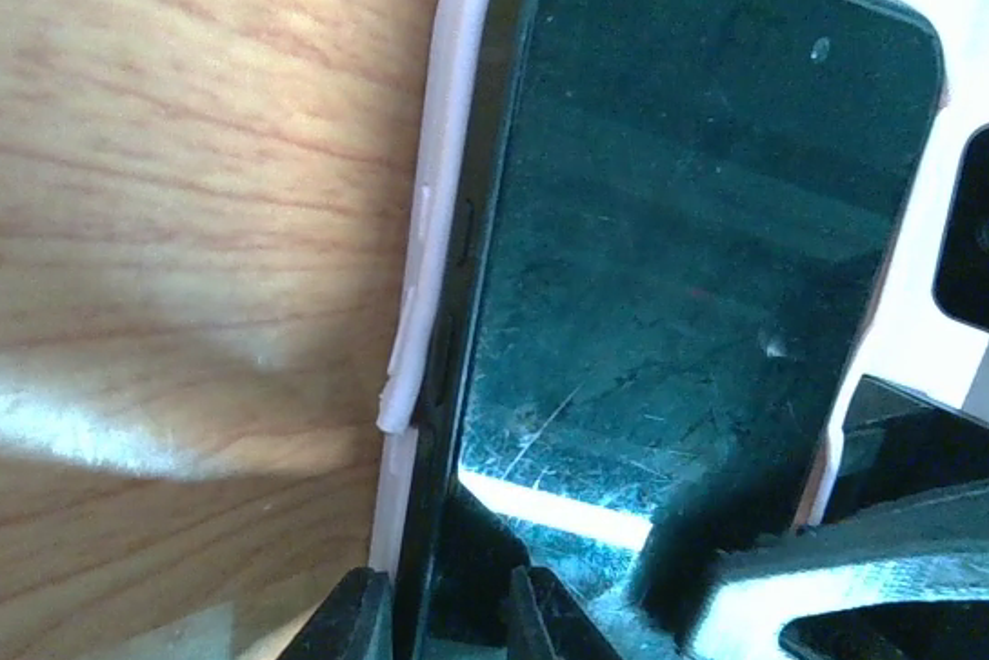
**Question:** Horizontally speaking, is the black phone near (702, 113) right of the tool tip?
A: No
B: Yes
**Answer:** B

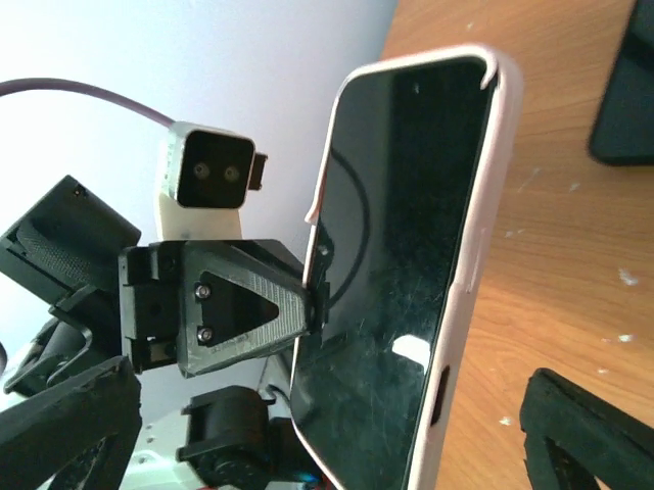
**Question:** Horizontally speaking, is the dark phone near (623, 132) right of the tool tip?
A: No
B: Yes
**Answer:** B

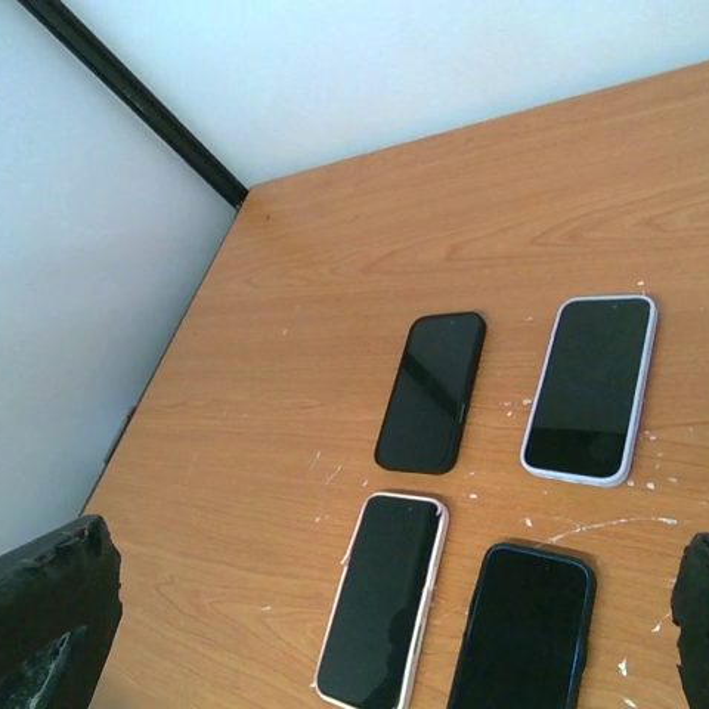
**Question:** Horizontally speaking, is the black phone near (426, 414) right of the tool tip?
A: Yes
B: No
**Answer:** A

